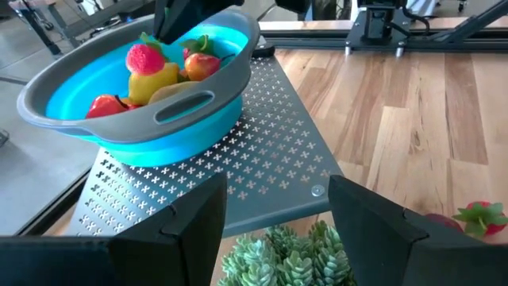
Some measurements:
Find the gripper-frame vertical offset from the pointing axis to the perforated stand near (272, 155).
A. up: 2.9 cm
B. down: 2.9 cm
B
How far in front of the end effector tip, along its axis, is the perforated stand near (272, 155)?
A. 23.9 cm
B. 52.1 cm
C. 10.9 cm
C
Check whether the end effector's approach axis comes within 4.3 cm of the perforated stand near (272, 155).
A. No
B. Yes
B
